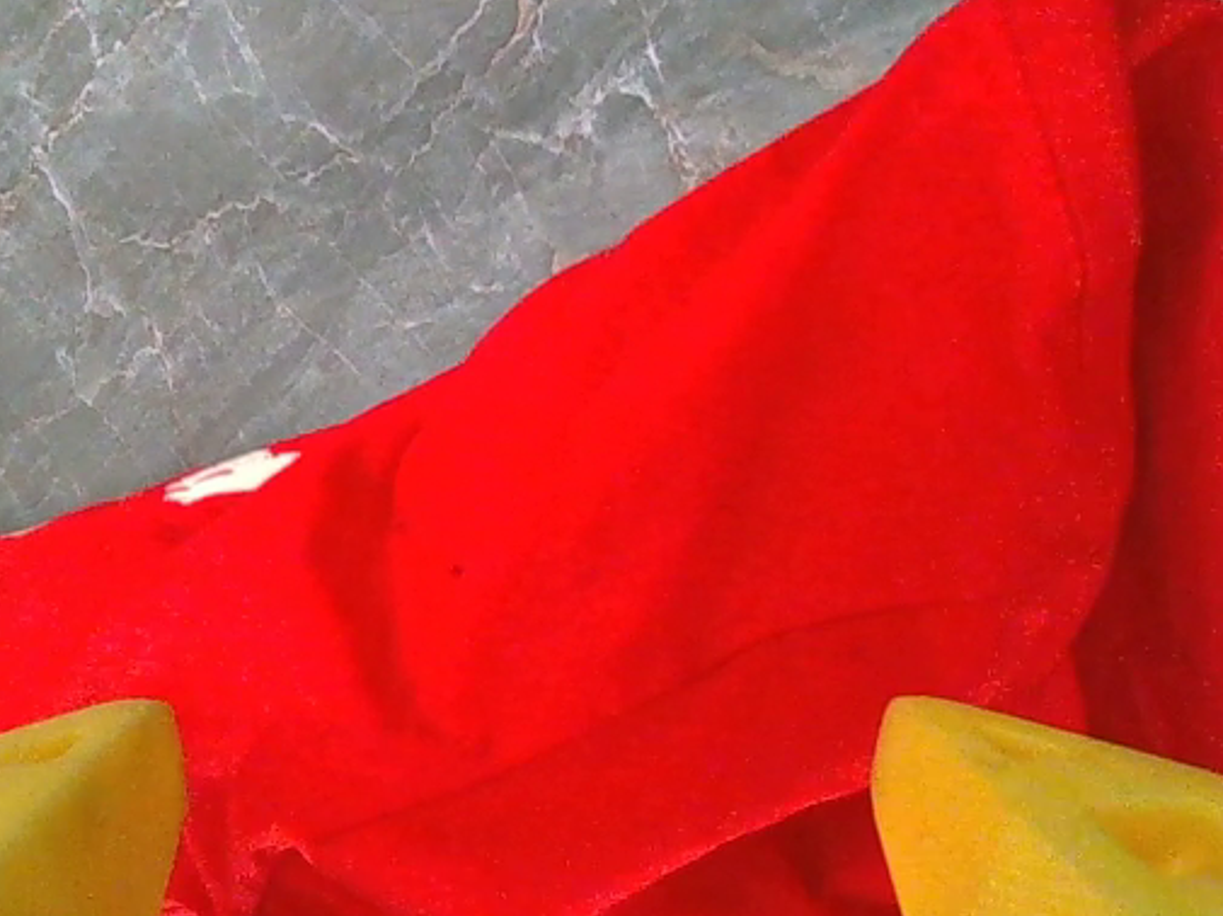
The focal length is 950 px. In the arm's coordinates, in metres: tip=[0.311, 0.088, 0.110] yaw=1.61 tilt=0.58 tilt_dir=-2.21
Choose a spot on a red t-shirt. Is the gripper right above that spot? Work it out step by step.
Red t-shirt: at (754, 495)
Spot straight below the gripper: (702, 578)
Error right in the image ≈ 0.008 m
Error up in the image ≈ 0.014 m
Image right, in the arm's axes = (cos(yaw), sin(yaw)) = (cos(1.61), sin(1.61)) = (-0.039, 0.999)
Image up, in the arm's axes = (-sin(yaw), cos(yaw)) = (-0.999, -0.039)
Move = error right * image right + error up * image up = 0.008 * (-0.039, 0.999) + 0.014 * (-0.999, -0.039) = (-0.014, 0.007) m
Goal = tip + move = (0.311, 0.088) + (-0.014, 0.007) = (0.297, 0.095) m
Distance to move = sqrt((-0.014)^2 + 0.007^2) = 0.016 m
Lined up (within 0.02 m)? 0.016 < 0.02, so yes
